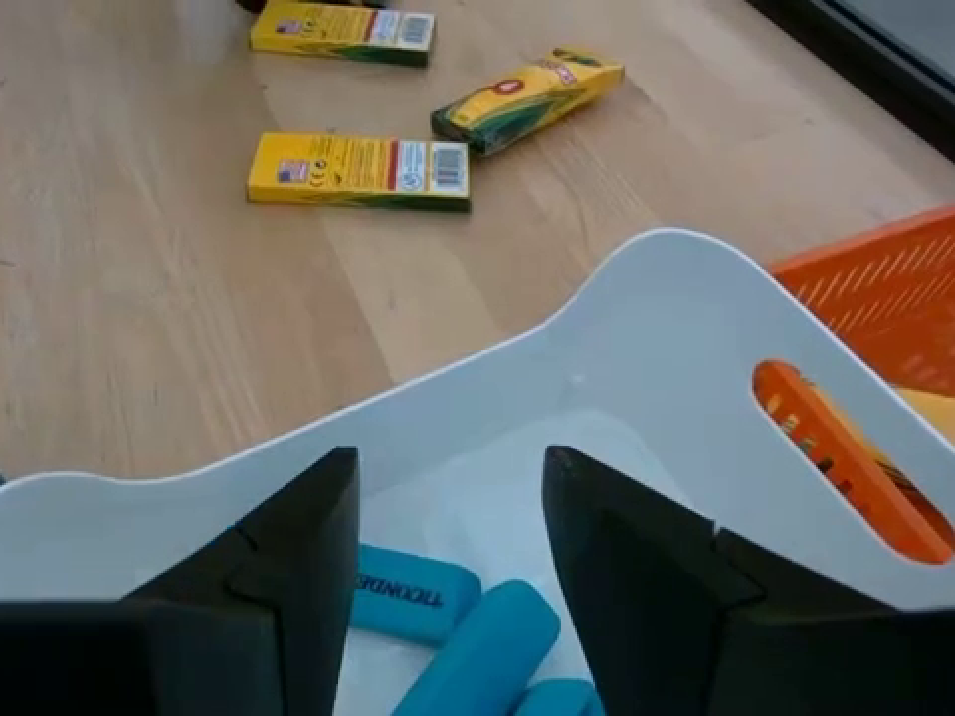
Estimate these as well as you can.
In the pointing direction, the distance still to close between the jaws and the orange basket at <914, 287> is 132 millimetres.
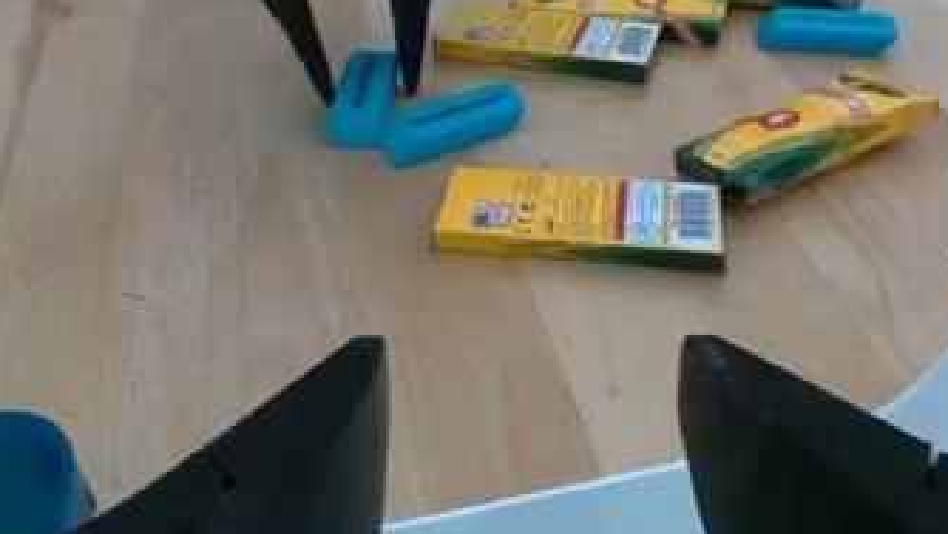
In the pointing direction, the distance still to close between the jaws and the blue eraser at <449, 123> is 253 millimetres.
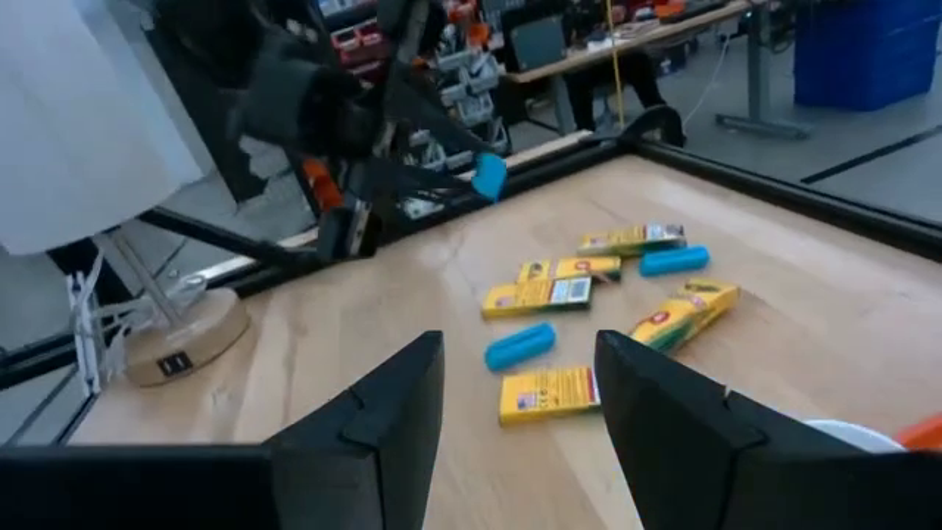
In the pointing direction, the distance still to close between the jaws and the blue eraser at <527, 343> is 229 millimetres.
